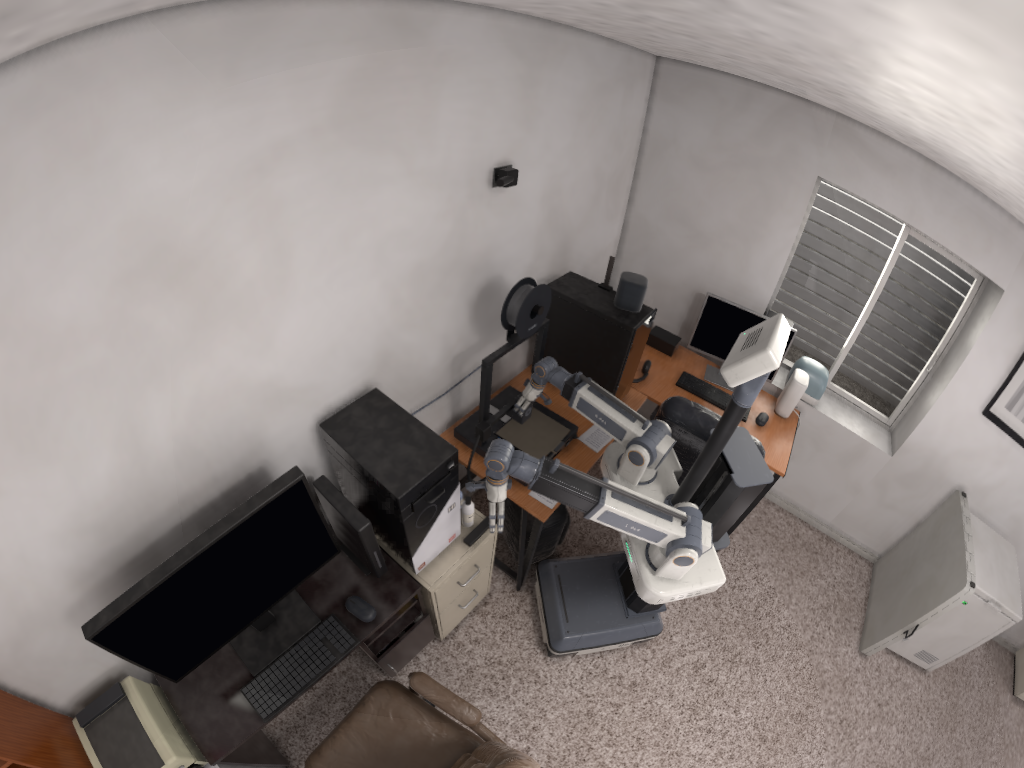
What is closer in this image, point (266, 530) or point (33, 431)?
point (33, 431)

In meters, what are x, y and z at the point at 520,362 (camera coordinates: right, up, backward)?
(0.043, 0.108, -2.172)

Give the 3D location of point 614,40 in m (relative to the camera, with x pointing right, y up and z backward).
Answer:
(0.430, 1.442, -1.390)

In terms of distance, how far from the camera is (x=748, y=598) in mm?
2051

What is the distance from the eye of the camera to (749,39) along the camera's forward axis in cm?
63.8

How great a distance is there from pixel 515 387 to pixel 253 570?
1.45m

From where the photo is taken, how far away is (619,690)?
168.3cm

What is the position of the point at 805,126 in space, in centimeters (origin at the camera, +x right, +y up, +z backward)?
(137.3, 120.4, -145.3)

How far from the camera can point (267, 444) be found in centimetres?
109.3

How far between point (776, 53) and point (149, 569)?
2118mm

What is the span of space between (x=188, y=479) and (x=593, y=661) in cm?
189.1

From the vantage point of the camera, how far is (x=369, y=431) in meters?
1.21

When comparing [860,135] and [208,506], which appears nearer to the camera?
[208,506]

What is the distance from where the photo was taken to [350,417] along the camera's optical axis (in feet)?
4.07

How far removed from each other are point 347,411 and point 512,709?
1.53 meters

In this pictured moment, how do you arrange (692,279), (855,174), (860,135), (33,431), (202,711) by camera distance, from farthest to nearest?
(692,279) → (855,174) → (860,135) → (202,711) → (33,431)

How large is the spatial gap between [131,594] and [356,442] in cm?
75.0

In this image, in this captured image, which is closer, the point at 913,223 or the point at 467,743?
the point at 467,743

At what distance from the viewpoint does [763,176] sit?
1725 millimetres

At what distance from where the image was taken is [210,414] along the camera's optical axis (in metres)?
0.89

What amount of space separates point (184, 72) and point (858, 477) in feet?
11.07

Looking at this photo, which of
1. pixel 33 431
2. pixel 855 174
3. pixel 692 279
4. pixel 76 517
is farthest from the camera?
pixel 692 279

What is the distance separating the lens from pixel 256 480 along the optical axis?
3.638 feet
